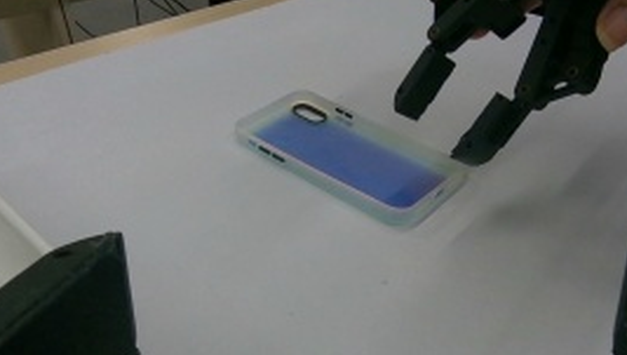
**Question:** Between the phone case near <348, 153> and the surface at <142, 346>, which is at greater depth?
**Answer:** The phone case near <348, 153>

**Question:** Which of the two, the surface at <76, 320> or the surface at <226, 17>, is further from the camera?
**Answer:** The surface at <226, 17>

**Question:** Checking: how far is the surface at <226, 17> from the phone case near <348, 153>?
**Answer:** 0.344 meters

